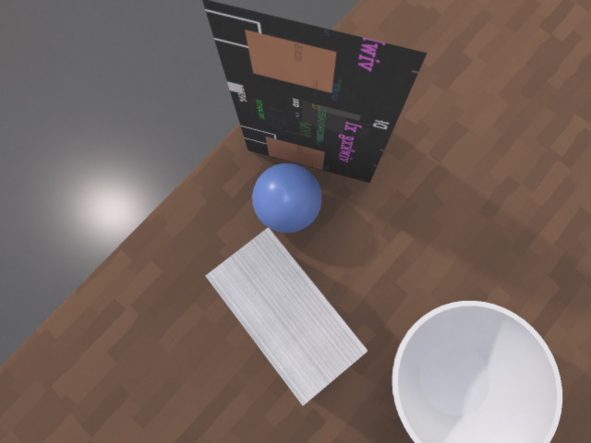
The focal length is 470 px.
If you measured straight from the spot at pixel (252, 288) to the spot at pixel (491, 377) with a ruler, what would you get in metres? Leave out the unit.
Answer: 0.143
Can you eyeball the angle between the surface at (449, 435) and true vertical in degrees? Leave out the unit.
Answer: 37
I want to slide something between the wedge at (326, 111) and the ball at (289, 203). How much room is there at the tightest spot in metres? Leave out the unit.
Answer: 0.009
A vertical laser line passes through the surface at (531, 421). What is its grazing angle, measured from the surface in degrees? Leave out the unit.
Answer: 24
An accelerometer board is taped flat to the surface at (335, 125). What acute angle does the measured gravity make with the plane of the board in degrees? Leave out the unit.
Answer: 0
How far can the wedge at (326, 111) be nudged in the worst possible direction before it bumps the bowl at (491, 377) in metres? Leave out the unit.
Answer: 0.082
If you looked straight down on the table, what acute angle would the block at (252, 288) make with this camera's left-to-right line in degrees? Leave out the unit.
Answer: 52
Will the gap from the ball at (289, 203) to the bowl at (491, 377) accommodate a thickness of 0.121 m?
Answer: nope
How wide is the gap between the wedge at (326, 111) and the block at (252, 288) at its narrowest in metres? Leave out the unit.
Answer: 0.053
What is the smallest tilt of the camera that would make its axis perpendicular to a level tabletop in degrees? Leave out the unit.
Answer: 14
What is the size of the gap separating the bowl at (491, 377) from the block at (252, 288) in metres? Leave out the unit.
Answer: 0.015
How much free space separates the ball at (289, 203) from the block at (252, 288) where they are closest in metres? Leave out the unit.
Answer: 0.005
